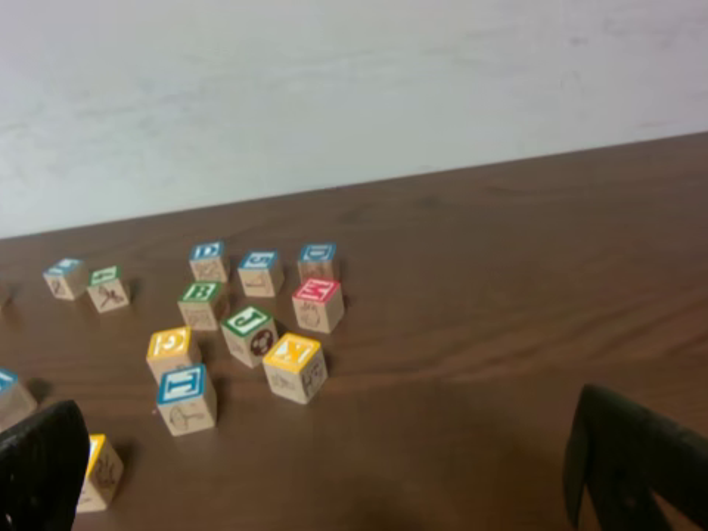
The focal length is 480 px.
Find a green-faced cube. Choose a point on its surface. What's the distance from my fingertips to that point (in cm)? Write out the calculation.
Where the fingertips would meet: pixel (318, 439), depth ≈ 9.5 cm
Green-faced cube: pixel (251, 334), depth ≈ 34.6 cm
Ahead = object depth - fingertip depth = 34.6 - 9.5 = 25.1 cm
Right of the fingertips ≈ -4.9 cm
Down from the fingertips ≈ 1.6 cm
Total distance = √(ahead² + right² + down²) = √(25.1² + (-4.9)² + 1.6²) = 25.6 cm
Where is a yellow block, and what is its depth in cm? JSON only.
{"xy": [297, 348], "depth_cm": 32.2}
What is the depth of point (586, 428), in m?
0.091
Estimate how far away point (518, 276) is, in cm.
39.9
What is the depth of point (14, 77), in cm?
55.2
